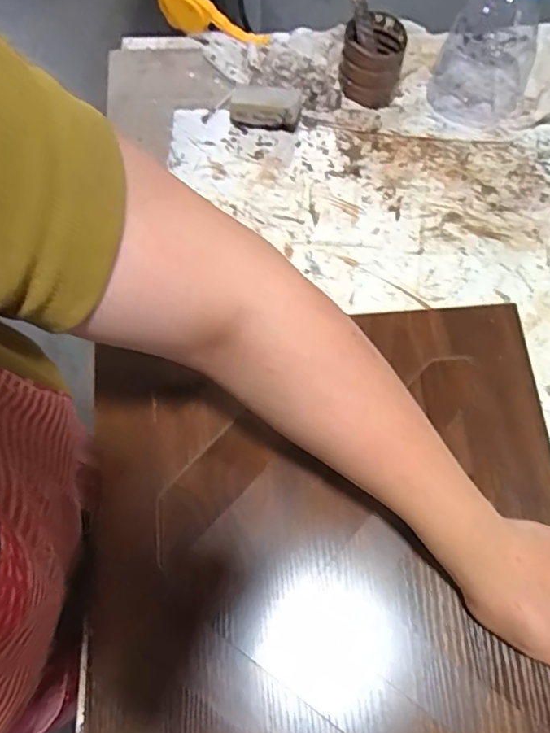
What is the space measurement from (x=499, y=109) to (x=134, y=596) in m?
0.623

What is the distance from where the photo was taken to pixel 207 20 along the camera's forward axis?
70.2 centimetres

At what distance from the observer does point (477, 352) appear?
1.311 feet

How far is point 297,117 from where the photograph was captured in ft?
2.008

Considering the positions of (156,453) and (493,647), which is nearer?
(493,647)

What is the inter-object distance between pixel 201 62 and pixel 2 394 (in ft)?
1.857

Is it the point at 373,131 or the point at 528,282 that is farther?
the point at 373,131

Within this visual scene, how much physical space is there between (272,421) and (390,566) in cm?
13.8

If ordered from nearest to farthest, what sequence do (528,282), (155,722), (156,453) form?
(155,722)
(156,453)
(528,282)

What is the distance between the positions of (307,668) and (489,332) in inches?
11.27

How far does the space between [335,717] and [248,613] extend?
85mm

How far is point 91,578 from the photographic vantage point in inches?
13.06

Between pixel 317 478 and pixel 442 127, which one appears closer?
pixel 317 478

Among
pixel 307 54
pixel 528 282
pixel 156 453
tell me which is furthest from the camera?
pixel 307 54

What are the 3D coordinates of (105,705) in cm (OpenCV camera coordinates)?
(-10.7, 21.4, 29.0)

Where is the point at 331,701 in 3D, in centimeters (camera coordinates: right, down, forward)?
(3.6, 21.3, 28.5)

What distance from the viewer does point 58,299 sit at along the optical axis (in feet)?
0.707

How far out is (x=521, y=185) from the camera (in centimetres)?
57.4

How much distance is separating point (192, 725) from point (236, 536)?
0.120 metres

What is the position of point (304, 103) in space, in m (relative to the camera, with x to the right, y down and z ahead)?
(0.036, -0.276, 0.635)

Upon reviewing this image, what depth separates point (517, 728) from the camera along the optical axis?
0.270 meters

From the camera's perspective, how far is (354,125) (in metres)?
0.619

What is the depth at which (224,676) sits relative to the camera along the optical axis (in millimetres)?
293
